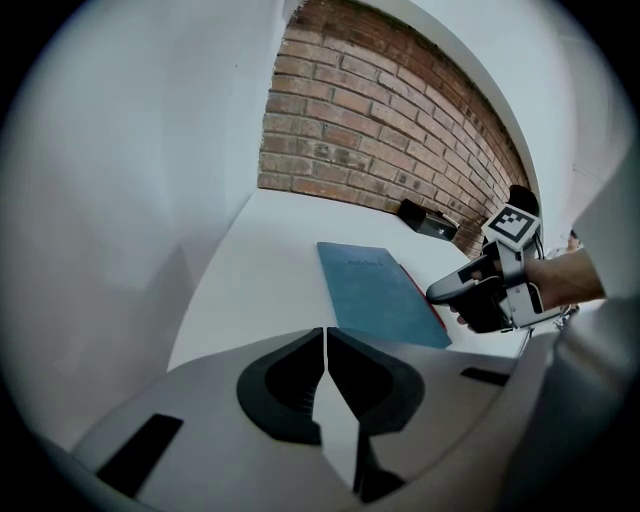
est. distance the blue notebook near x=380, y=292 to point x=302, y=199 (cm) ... 35.8
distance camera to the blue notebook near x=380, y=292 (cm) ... 20.3
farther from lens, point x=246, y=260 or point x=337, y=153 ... point x=337, y=153
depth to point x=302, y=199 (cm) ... 44.5
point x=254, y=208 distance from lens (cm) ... 32.8
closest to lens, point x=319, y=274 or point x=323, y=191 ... point x=319, y=274
